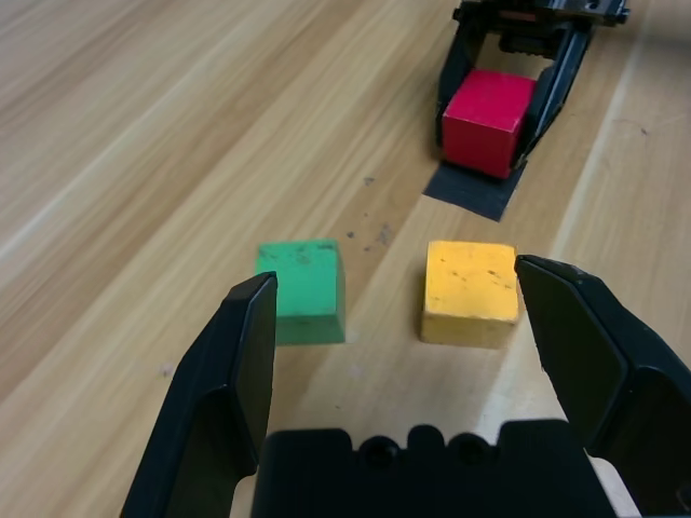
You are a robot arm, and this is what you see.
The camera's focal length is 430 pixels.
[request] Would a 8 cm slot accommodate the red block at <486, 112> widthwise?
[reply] yes
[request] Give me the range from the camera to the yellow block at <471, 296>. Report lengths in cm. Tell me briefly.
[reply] Estimated at 19.3 cm.
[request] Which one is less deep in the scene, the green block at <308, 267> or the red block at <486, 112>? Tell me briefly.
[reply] The green block, it seems.
